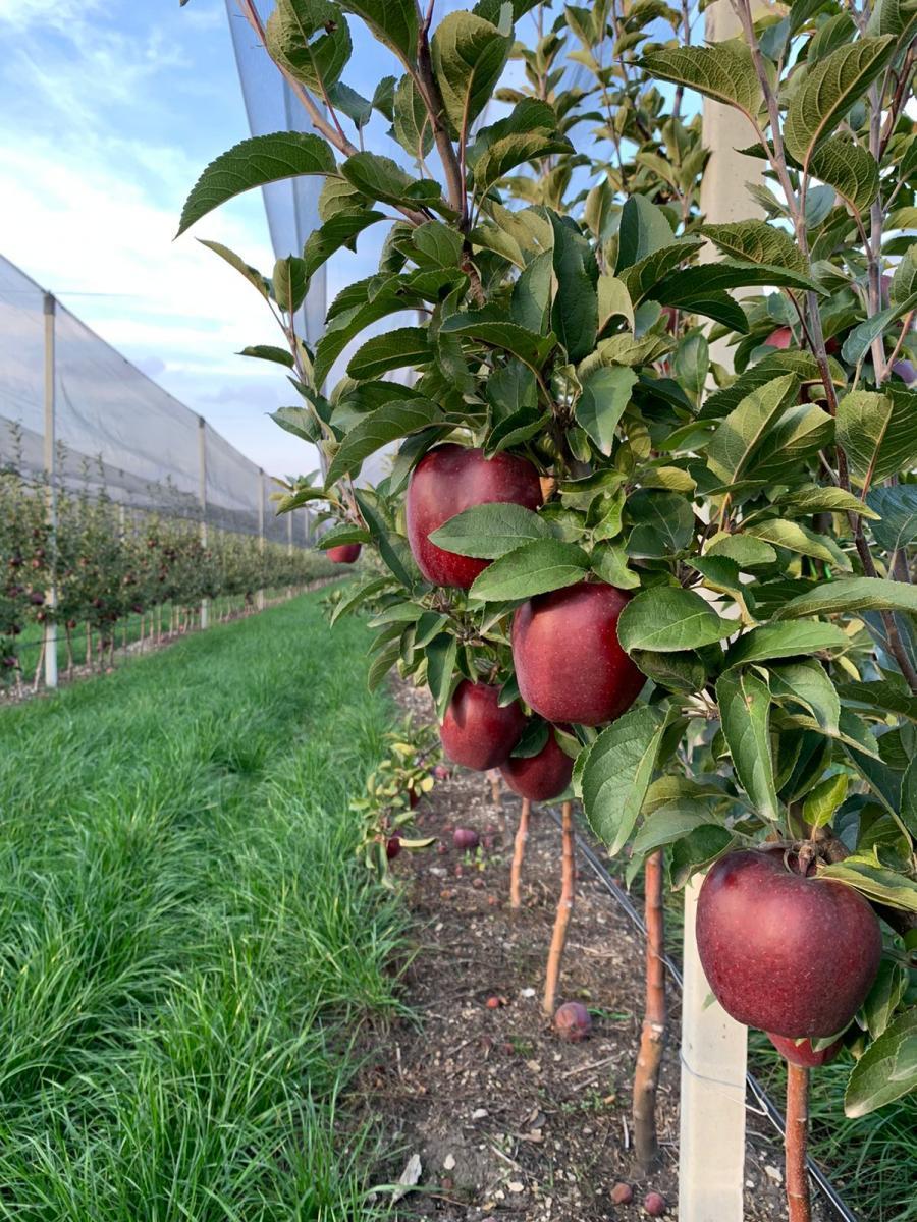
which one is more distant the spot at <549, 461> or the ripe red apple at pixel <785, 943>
the spot at <549, 461>
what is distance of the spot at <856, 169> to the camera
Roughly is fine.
roughly 39 cm
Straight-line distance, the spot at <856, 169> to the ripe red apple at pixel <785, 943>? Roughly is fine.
roughly 33 cm
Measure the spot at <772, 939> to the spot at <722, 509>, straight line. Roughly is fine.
roughly 18 cm
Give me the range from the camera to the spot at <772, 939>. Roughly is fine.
roughly 37 cm
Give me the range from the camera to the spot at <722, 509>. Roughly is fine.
roughly 39 cm
